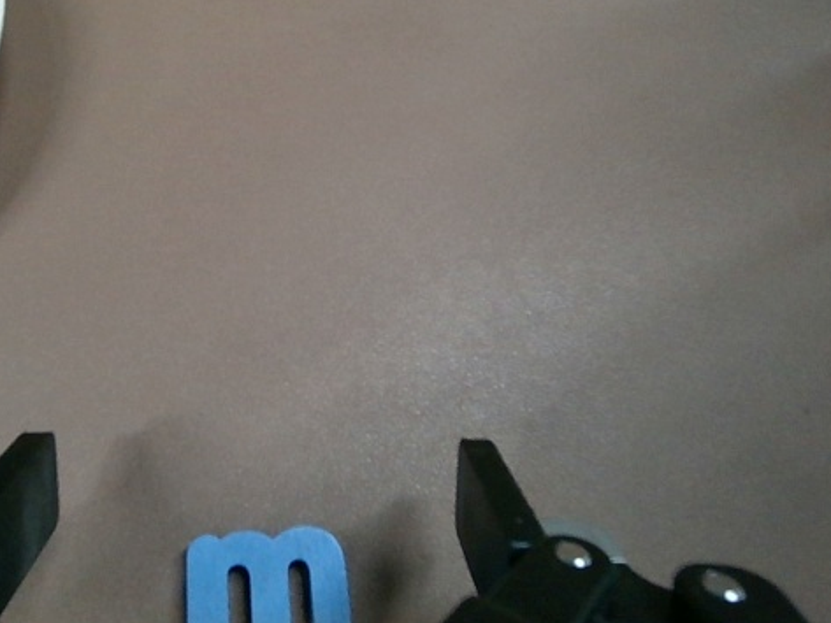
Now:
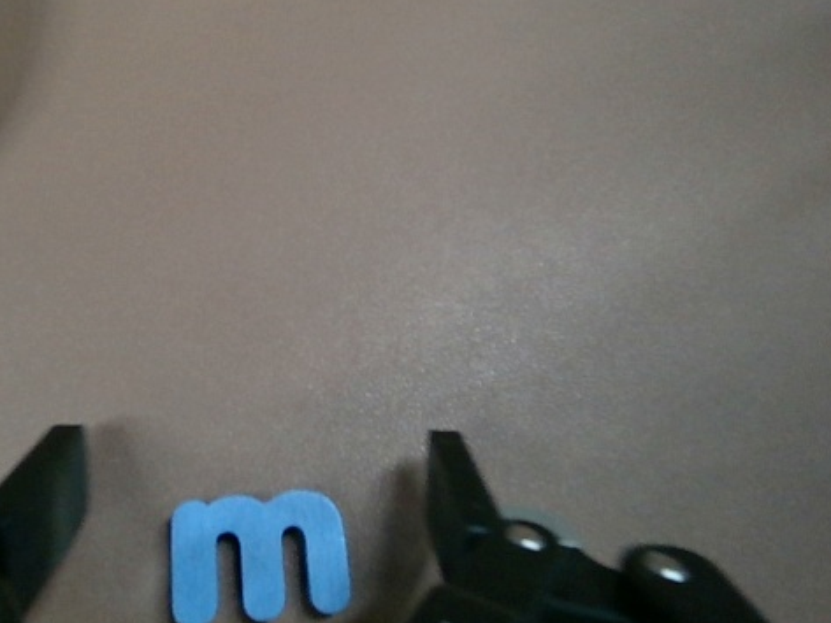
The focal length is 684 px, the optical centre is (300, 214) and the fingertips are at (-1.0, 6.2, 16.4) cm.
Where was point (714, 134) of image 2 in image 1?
[693, 189]
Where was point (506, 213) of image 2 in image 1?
[497, 263]
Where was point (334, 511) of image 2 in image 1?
[336, 546]
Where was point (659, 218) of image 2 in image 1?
[640, 270]
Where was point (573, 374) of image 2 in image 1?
[558, 417]
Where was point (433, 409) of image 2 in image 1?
[427, 450]
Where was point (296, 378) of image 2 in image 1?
[301, 419]
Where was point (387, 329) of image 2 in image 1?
[385, 373]
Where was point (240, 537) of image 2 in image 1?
[250, 570]
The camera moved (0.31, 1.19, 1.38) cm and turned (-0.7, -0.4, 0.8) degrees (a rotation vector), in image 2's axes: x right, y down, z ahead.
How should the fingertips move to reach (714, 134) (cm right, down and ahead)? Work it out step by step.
In image 1: (693, 189)
Lens distortion: small
With the camera's turn undone = (693, 189) rotated by (0.7, 0.4, -0.8) degrees = (699, 175)
Shift in y = 175 - 134 = 41 px
Pixels from centre = 175 - 214 = -39 px
Depth = (focal length · move down - pixels from centre · move ahead) / shift = (684 · 1.19 - (-39) · 1.38) / 41 = (813.96 - (-53.82)) / 41 = 867.78 / 41 = 21.2 cm
Right of the camera ≈ 13.0 cm
Down from the camera ≈ -2.5 cm
Offset = (right, down, depth) - fingertips = (13.0, -2.5, 21.2) - (-1.0, 6.2, 16.4) = (14.0, -8.7, 4.8) cm
Between the fingers? no
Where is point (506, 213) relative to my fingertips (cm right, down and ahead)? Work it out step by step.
In image 1: (497, 263)
Lens distortion: small
With the camera's turn undone = (497, 263) rotated by (0.7, 0.4, -0.8) degrees = (503, 252)
Shift in y = 252 - 213 = 39 px
Pixels from centre = 252 - 214 = 38 px
Depth = (focal length · move down - pixels from centre · move ahead) / shift = (684 · 1.19 - 38 · 1.38) / 39 = (813.96 - 52.44) / 39 = 761.52 / 39 = 19.5 cm
Right of the camera = (x - centre x) · depth / focal length = (506 - 300) · 19.5 / 684 = 5.9 cm
Down from the camera = (y - centre y) · depth / focal length = (213 - 214) · 19.5 / 684 = 0.0 cm
Offset = (right, down, depth) - fingertips = (5.9, 0.0, 19.5) - (-1.0, 6.2, 16.4) = (6.9, -6.2, 3.1) cm
Between the fingers? no
